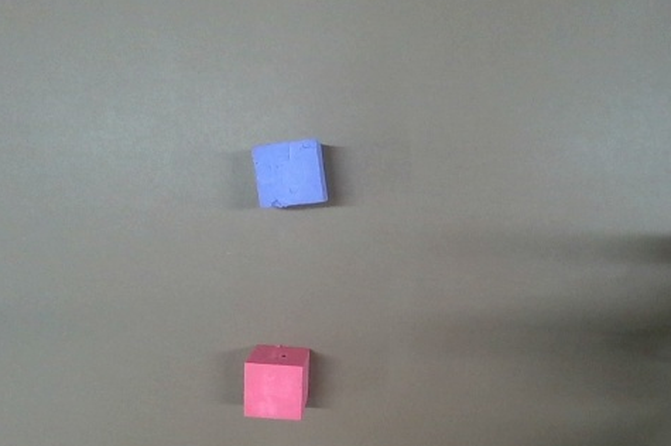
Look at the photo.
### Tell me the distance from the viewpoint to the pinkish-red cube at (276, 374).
55.6 cm.

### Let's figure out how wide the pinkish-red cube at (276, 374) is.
6.4 cm.

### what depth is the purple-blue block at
51.4 cm.

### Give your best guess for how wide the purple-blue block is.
6.4 cm.

